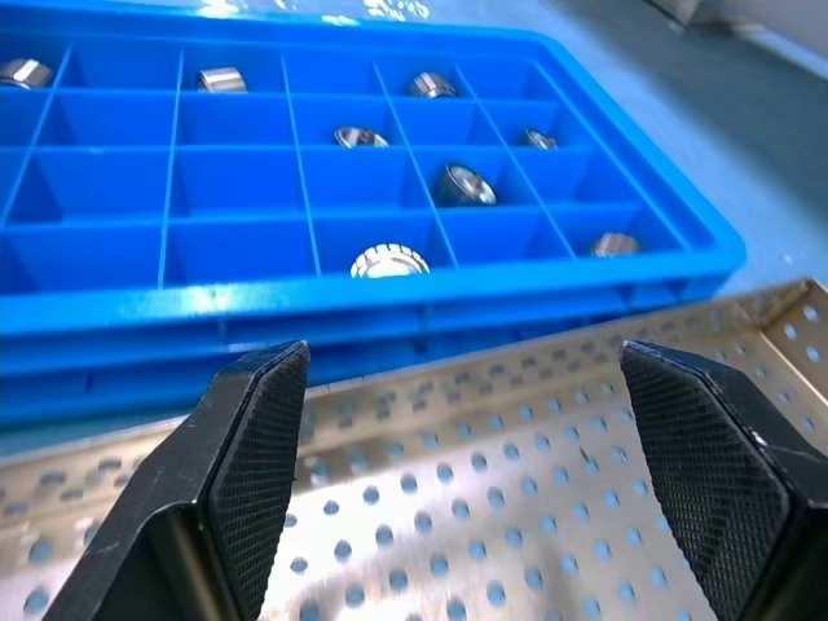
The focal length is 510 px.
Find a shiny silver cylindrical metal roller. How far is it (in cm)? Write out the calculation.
Pixel: (349, 136)
Endpoints: (335, 137), (383, 137)
Size in pixels = 383 - 335 = 48 px
Physical size ≈ 2.5 cm
Depth = focal length * physical size / size in pixels = 510 * 2.5 / 48 = 26.6 cm
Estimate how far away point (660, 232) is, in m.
0.243
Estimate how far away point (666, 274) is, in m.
0.194
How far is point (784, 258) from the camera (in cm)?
30.3
